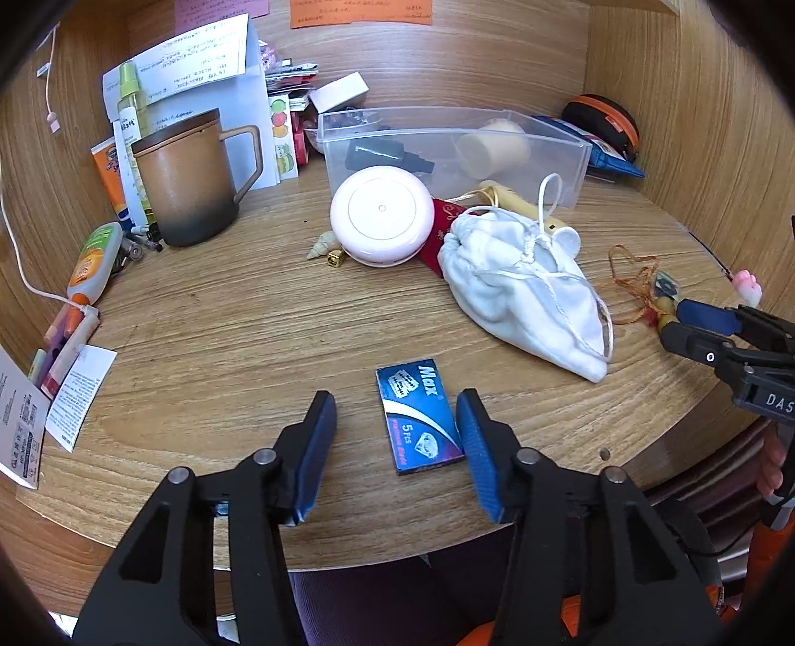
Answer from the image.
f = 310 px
Prompt: Which lies at the greater depth: the white pouch or the pink round case? Answer in a sentence.
Response: I think the pink round case.

Prompt: What's nearer the camera in this picture, the brown mug or the blue blade box? Answer in a sentence.
Response: The nearer one is the blue blade box.

Prompt: Measure the width of the pink round case from the image. Measure in cm. Tell me briefly.
Response: The pink round case: about 6.1 centimetres.

Prompt: How far does the white pouch seen at [527, 303] sit from the pink round case seen at [381, 216] (cm)? Tell me briefly.
Response: Around 9.3 centimetres, point to point.

